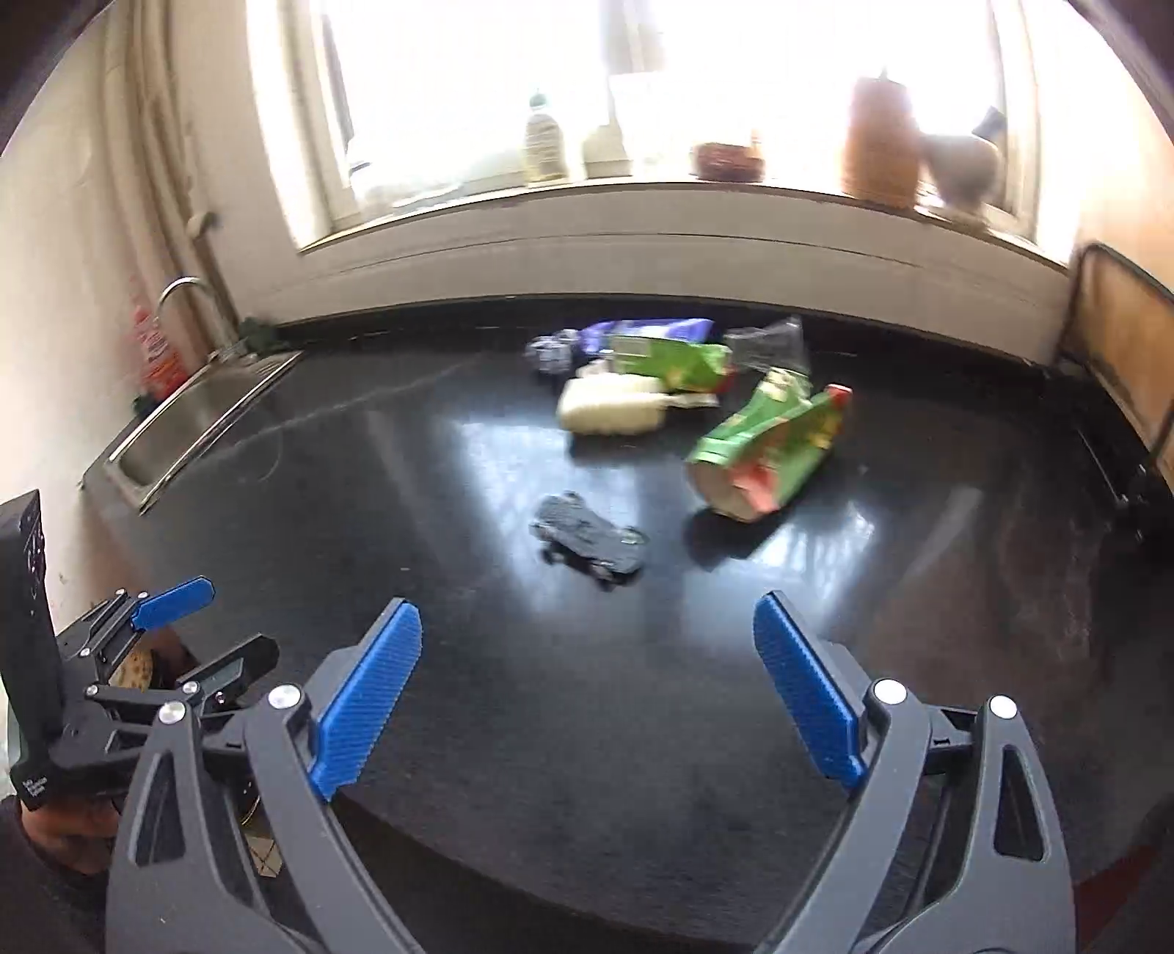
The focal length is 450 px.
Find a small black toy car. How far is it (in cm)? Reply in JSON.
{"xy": [564, 521], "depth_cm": 28.6}
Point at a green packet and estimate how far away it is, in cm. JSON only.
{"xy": [764, 452], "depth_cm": 26.6}
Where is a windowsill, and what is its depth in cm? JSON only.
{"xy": [923, 213], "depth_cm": 30.6}
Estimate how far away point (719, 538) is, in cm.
27.7
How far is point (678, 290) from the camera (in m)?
0.469
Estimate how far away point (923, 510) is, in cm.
26.5
